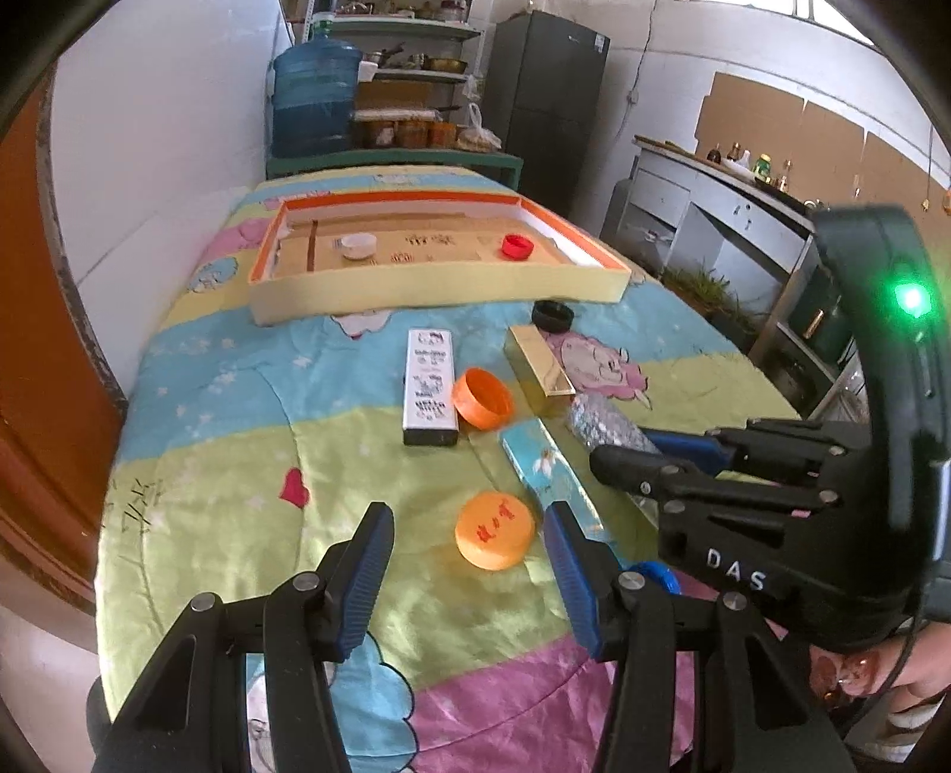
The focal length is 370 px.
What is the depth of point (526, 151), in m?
1.736
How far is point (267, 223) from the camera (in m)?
0.353
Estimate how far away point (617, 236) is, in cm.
144.9
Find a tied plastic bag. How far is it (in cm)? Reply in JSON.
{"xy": [478, 137], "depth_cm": 93.3}
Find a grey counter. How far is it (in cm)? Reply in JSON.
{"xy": [707, 201], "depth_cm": 95.4}
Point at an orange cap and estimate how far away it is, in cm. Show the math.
Pixel: (494, 530)
Edges: (458, 515), (530, 546)
Apparent size = sqrt((530 - 458)^2 + (546 - 515)^2) = 78 px
Real size: about 3.0 cm
Depth = focal length * real size / apparent size = 370 * 3.0 / 78 = 14.2 cm
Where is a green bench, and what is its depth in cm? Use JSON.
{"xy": [391, 160], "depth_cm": 86.8}
